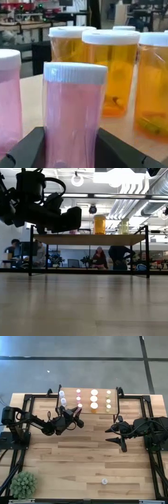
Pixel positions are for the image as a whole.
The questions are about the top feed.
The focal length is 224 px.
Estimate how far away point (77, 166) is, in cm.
9.6
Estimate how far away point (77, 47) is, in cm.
20.1
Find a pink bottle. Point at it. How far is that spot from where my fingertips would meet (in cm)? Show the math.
Where the fingertips would meet: pixel (72, 138), depth ≈ 11.0 cm
Pink bottle: pixel (69, 139), depth ≈ 9.2 cm
Forward = object depth - fingertip depth = 9.2 - 11.0 = -1.8 cm
Right of the fingertips ≈ -0.3 cm
Down from the fingertips ≈ -0.3 cm
Straight-line distance = √(forward² + right² + down²) = √((-1.8)² + (-0.3)² + (-0.3)²) = 1.8 cm
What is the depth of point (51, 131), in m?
0.09
